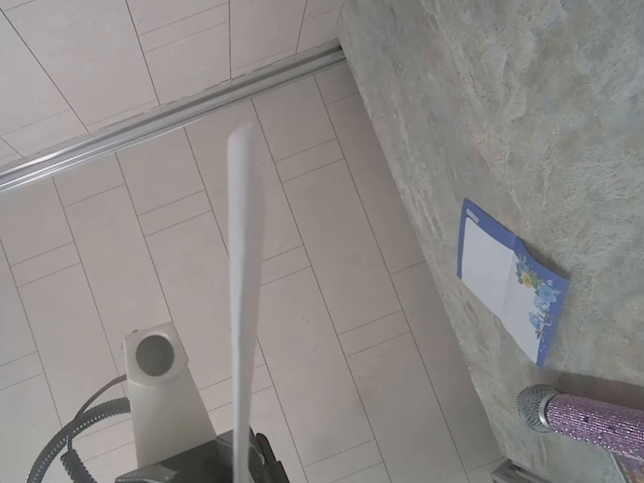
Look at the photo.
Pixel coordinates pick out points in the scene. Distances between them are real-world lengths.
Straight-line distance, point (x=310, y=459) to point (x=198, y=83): 0.619 m.
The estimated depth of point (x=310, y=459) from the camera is 0.739 m.
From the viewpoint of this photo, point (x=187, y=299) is 0.741 m away.
